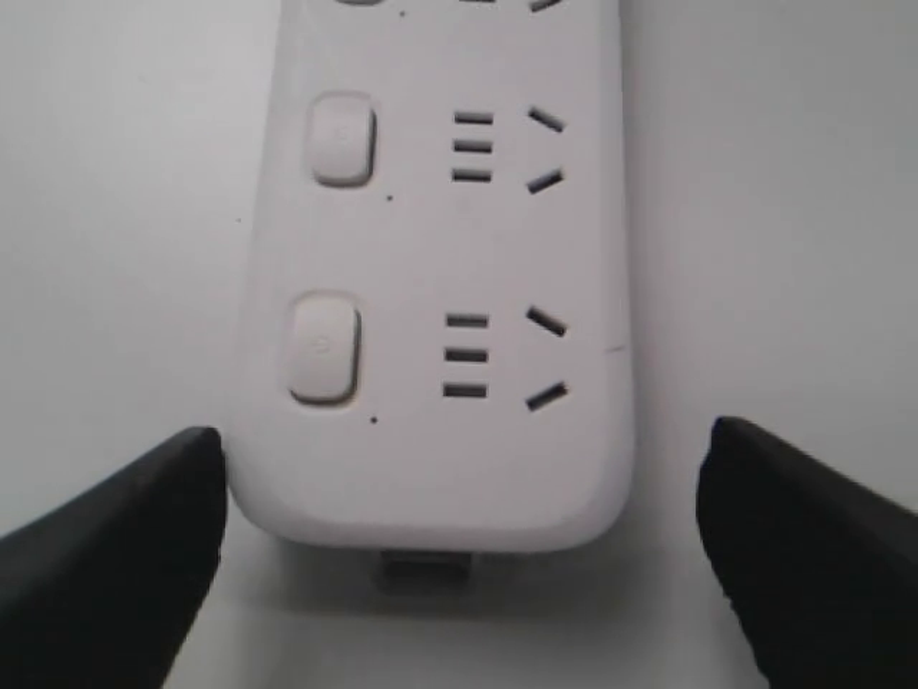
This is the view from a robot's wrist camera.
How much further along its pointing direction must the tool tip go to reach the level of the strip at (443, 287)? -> Roughly 0.021 m.
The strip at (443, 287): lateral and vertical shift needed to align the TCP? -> Left by 0.004 m, up by 0.031 m.
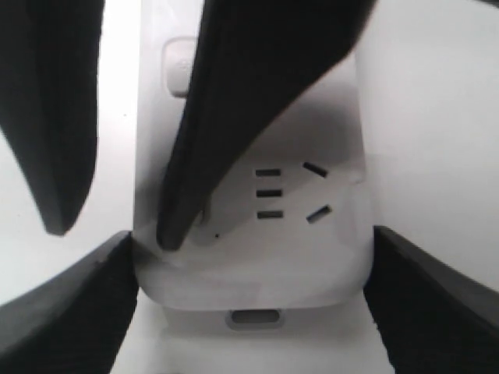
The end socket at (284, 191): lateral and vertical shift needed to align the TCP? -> Right by 0.009 m, up by 0.026 m.
